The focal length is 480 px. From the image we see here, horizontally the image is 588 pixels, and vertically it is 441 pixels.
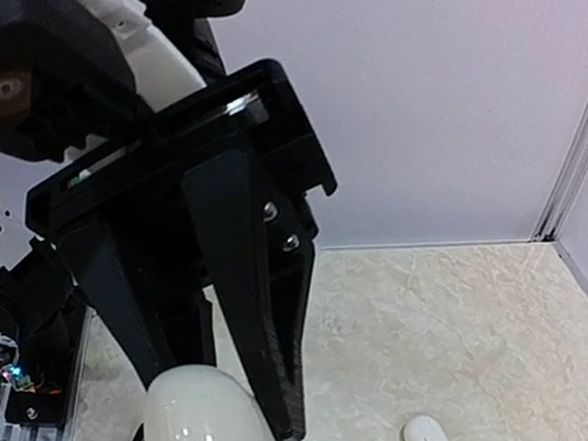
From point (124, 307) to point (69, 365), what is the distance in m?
0.420

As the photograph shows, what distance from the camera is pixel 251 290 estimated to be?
119 millimetres

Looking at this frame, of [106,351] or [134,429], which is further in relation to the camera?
[106,351]

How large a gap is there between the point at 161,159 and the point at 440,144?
1.905 ft

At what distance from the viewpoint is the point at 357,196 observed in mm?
688

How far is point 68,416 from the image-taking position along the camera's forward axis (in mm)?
434

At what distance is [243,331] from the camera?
0.387 feet

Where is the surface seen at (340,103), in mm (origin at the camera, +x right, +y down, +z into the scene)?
(59, -147, 593)

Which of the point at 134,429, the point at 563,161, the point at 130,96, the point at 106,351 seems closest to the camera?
the point at 130,96

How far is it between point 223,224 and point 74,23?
6.3 cm

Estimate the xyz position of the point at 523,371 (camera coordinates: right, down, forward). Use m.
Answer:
(0.284, 0.182, 0.526)

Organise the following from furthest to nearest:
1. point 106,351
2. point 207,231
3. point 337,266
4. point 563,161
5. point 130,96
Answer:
1. point 563,161
2. point 337,266
3. point 106,351
4. point 207,231
5. point 130,96

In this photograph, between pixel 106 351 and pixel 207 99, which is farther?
pixel 106 351

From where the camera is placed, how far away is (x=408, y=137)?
2.097 ft

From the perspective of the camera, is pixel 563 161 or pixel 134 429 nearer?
pixel 134 429

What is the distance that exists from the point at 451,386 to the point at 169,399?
19.38 inches

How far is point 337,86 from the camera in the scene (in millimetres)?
579

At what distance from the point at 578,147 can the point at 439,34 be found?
12.73 inches

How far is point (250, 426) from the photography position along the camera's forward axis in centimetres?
8.3

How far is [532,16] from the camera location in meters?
0.547

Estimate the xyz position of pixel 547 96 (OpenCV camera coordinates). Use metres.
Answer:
(0.372, -0.186, 0.626)

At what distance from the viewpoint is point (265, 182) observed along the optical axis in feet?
0.444

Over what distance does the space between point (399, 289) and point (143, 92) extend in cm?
53.8
